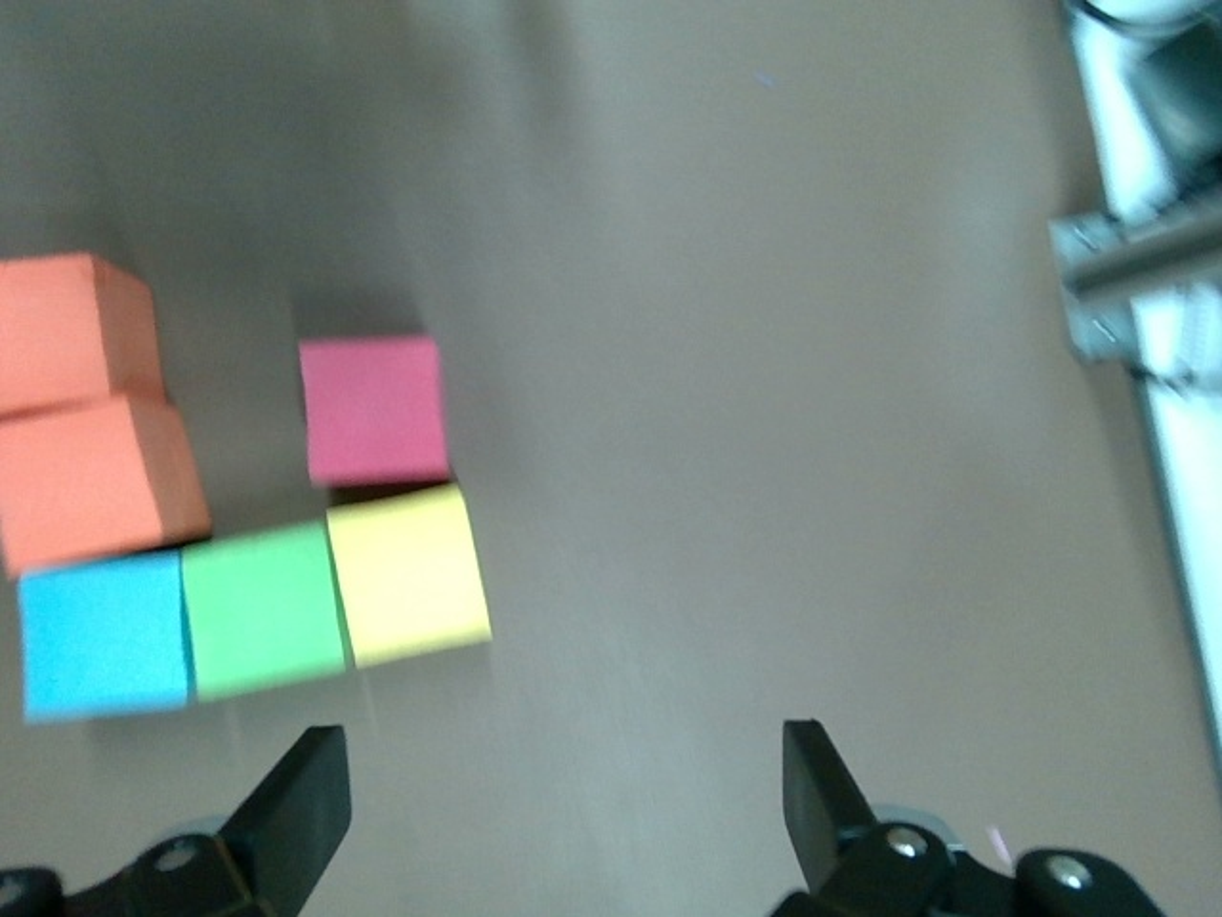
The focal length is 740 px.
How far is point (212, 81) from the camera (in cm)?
36.8
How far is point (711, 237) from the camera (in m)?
0.412
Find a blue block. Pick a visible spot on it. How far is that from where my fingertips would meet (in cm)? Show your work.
Where the fingertips would meet: at (566, 730), depth: about 16.4 cm
Blue block: at (107, 631), depth: about 30.0 cm
Ahead = object depth - fingertip depth = 30.0 - 16.4 = 13.6 cm
Right of the fingertips: about -19.8 cm
Down from the fingertips: about 1.0 cm
Total distance = sqrt(ahead^2 + right^2 + down^2) = sqrt(13.6^2 + (-19.8)^2 + 1.0^2) = 24.0 cm
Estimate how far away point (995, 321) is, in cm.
44.3
